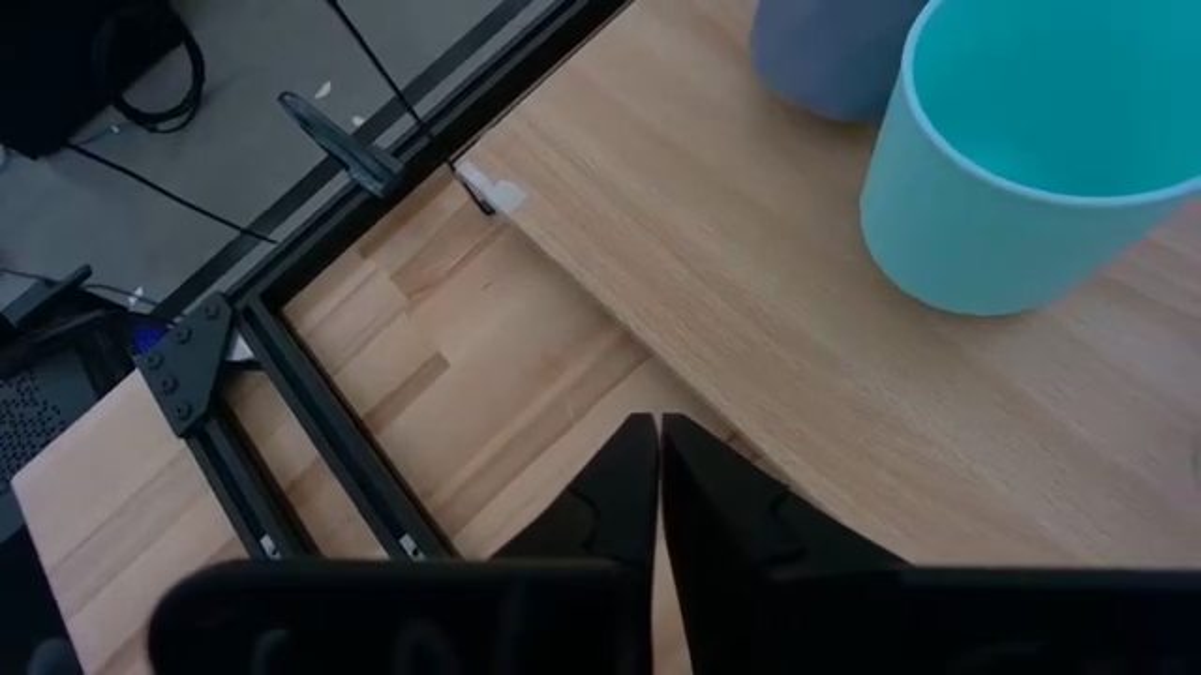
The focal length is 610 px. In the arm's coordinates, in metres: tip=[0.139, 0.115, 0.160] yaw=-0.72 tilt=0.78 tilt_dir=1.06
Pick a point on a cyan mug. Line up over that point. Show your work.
Cyan mug: at (1036, 162)
Spot straight below the gripper: (702, 528)
Error right in the picture ≈ 0.130 m
Error up in the picture ≈ 0.120 m
Picture right, in the arm's axes = (cos(yaw), sin(yaw)) = (cos(-0.72), sin(-0.72)) = (0.752, -0.659)
Picture up, in the arm's axes = (-sin(yaw), cos(yaw)) = (0.659, 0.752)
Move = error right · picture right + error up · picture up = 0.130 · (0.752, -0.659) + 0.120 · (0.659, 0.752) = (0.177, 0.005) m
Goal = tip + move = (0.139, 0.115) + (0.177, 0.005) = (0.316, 0.120) m
Length of the move = √(0.177² + 0.005²) = 0.177 m
Lined up to begin with (within 0.02 m)? 0.177 ≥ 0.02, so no
